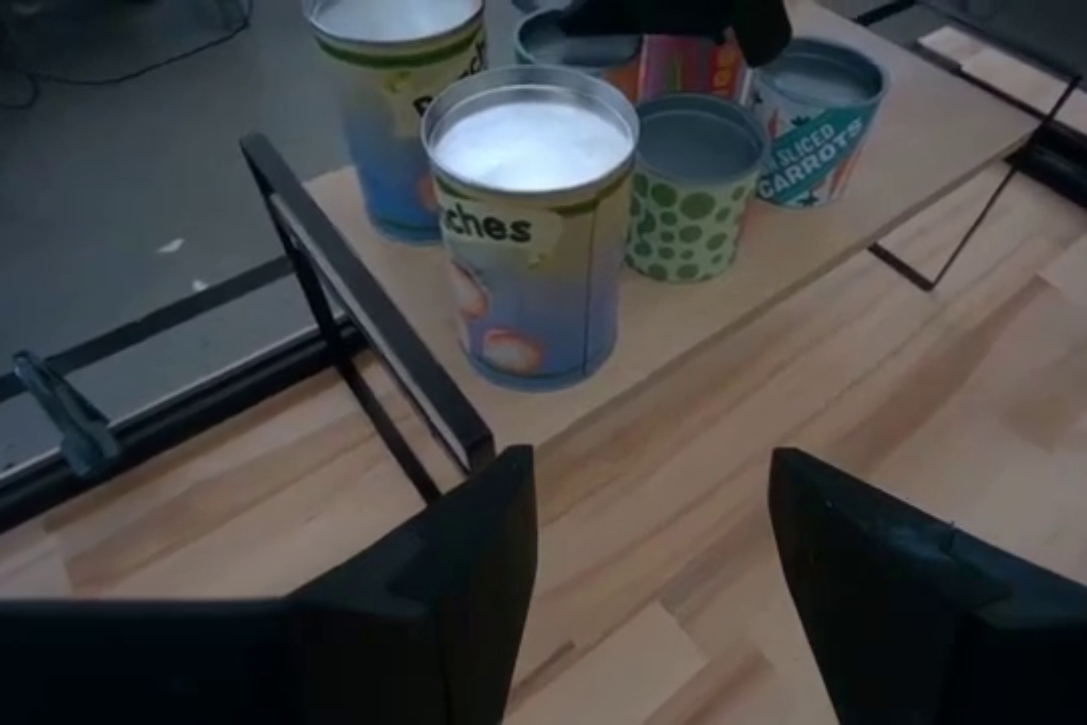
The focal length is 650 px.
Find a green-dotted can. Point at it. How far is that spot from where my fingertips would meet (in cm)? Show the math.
Where the fingertips would meet: pixel (664, 483), depth ≈ 11.0 cm
Green-dotted can: pixel (701, 152), depth ≈ 27.1 cm
Ahead = object depth − fingertip depth = 27.1 − 11.0 = 16.1 cm
Right of the fingertips ≈ 3.1 cm
Down from the fingertips ≈ -11.0 cm
Straight-line distance = √(ahead² + right² + down²) = √(16.1² + 3.1² + (-11.0)²) = 19.7 cm
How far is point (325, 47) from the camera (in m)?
0.23
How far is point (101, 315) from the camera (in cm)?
153.6
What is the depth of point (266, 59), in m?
2.21
